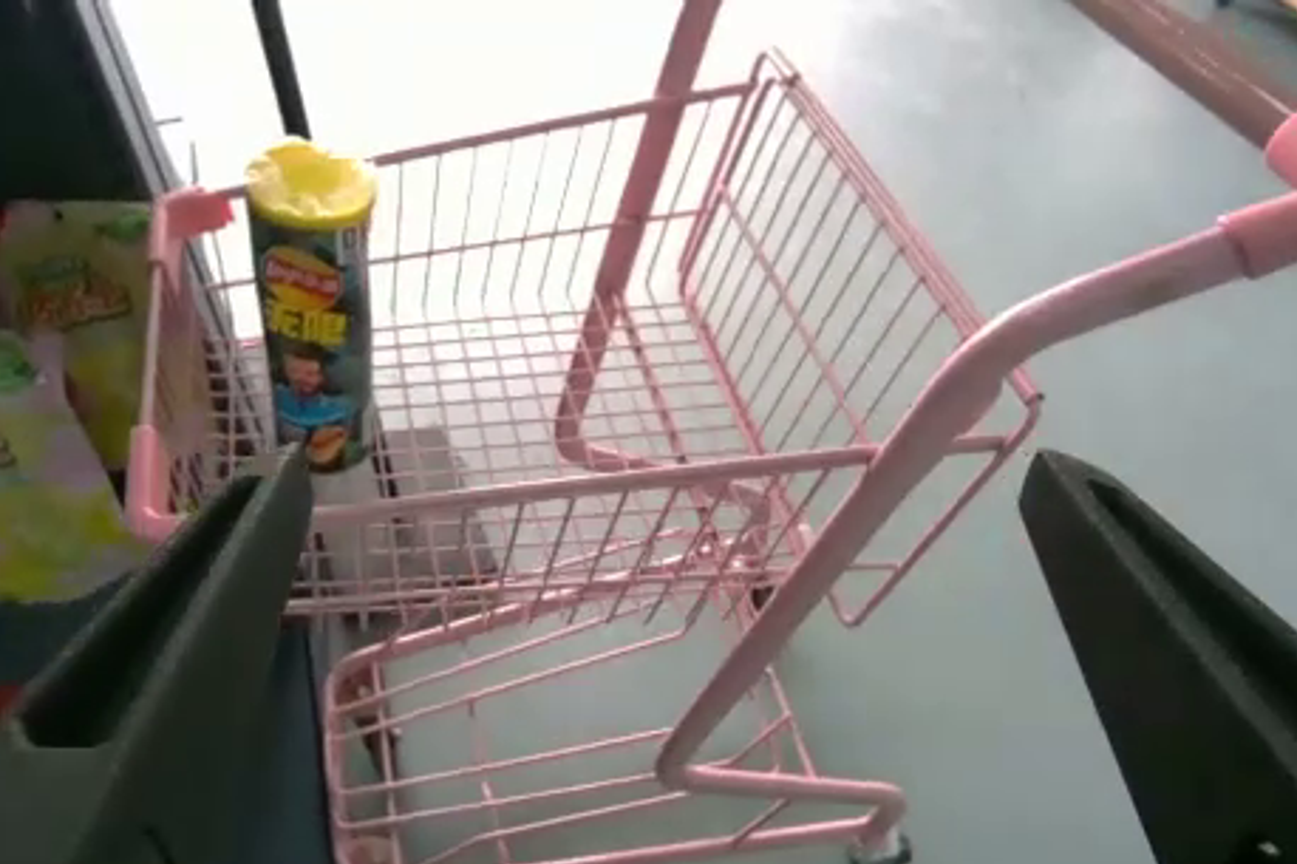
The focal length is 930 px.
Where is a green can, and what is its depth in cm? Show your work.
Position in the image: (312, 298)
Edges: (261, 305), (366, 305)
Size in pixels = 366 - 261 = 105 px
Actual size: about 6.0 cm
Depth = focal length * actual size / size in pixels = 930 * 6.0 / 105 = 53.1 cm
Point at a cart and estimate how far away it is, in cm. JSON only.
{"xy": [1020, 327], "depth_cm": 40.1}
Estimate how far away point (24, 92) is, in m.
0.624
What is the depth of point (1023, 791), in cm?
118.0
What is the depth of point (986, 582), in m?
1.344
